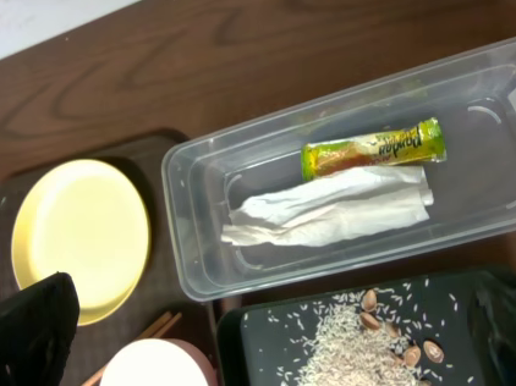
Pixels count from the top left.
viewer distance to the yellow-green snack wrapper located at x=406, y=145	36.4 centimetres
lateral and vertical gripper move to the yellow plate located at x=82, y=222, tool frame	22.4 centimetres left, 18.9 centimetres down
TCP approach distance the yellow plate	32.7 centimetres
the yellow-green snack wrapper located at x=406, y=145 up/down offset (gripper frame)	6.5 centimetres down
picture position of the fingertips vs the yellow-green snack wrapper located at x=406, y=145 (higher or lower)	lower
